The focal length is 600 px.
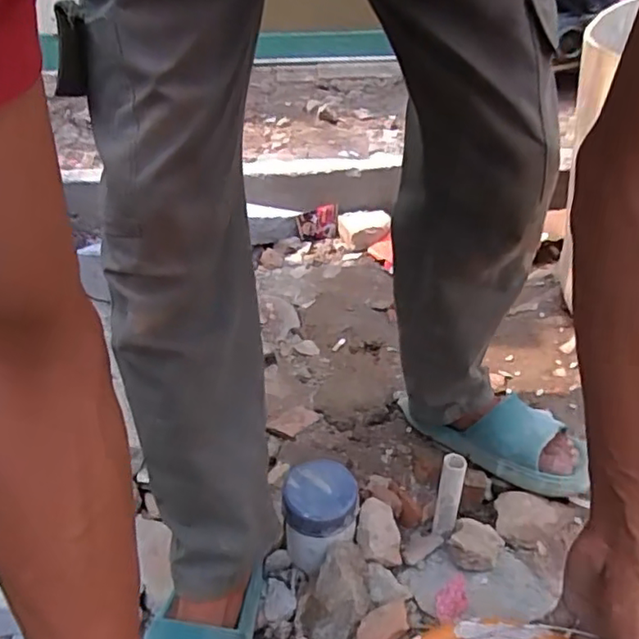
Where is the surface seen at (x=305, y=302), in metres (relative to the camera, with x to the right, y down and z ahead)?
(-0.028, -0.035, 1.238)

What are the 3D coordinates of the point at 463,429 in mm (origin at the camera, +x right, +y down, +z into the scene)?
(211, 162, 874)

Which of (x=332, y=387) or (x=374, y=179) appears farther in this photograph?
(x=374, y=179)

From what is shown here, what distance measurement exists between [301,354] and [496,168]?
2.029ft

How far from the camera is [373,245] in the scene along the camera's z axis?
1.351 metres

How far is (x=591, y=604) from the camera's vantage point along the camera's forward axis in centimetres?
44.4

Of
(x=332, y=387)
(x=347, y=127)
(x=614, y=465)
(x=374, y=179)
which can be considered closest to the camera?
(x=614, y=465)

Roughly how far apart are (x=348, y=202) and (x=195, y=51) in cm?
98.4

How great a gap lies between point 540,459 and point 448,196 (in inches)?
15.74

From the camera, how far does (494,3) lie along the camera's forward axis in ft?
1.667

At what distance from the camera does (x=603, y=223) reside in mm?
356

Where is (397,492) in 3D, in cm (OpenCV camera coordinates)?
(11.1, 24.7, 84.9)

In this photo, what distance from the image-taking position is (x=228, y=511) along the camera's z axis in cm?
59.0

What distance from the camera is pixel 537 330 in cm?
111.6

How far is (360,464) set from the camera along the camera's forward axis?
89.2 cm

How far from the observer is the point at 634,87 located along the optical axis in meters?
0.317

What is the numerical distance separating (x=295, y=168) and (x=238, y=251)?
2.817 ft

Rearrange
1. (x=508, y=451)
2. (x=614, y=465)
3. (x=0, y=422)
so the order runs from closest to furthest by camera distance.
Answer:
(x=0, y=422) → (x=614, y=465) → (x=508, y=451)

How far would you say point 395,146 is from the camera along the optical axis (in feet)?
7.655

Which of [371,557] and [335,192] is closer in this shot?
[371,557]

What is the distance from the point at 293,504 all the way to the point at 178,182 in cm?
42.9

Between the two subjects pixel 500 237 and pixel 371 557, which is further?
pixel 371 557

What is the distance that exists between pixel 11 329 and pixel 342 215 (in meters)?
1.202
